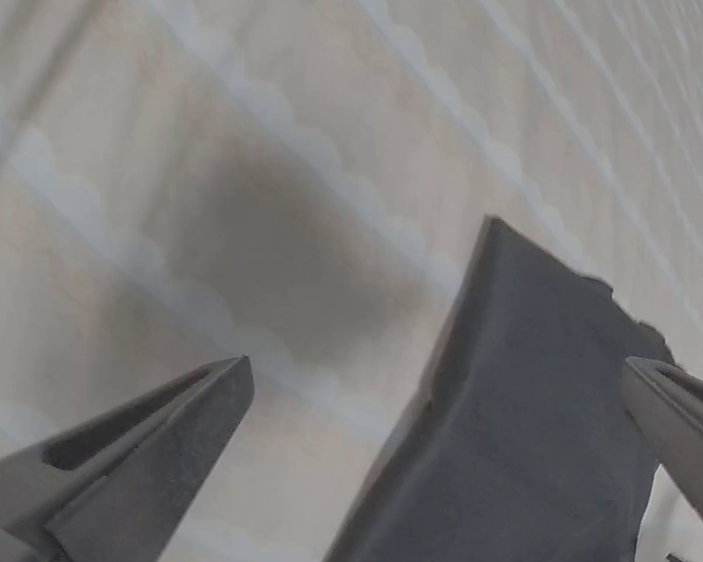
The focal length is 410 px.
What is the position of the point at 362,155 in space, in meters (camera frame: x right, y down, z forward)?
(0.004, -0.055, 0.175)

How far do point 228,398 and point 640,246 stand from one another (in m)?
0.340

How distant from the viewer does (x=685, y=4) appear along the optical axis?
1.184 ft

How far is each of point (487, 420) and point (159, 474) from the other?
0.168 m

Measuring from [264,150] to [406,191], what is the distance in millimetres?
69

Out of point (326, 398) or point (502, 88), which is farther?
point (502, 88)

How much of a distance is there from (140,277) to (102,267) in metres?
0.013

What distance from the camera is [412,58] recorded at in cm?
18.0

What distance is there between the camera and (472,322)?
195 millimetres

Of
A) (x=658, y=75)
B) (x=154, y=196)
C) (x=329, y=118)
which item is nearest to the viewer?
(x=154, y=196)

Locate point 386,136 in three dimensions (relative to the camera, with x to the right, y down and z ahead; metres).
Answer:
(0.015, -0.066, 0.179)

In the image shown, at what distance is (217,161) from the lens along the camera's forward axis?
149mm

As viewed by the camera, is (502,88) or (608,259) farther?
(608,259)

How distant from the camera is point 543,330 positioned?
8.52 inches

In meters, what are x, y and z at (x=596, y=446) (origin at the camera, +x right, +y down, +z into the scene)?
(0.162, 0.125, 0.251)

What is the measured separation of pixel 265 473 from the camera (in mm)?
169

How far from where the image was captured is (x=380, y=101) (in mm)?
175

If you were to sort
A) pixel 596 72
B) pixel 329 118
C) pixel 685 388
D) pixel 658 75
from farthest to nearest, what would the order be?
pixel 658 75, pixel 596 72, pixel 329 118, pixel 685 388

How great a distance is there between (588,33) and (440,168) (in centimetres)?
20.5

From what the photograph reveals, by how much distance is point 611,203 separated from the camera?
0.881 ft

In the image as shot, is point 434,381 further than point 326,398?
Yes

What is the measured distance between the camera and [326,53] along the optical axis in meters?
0.161

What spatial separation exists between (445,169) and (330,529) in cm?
18.1
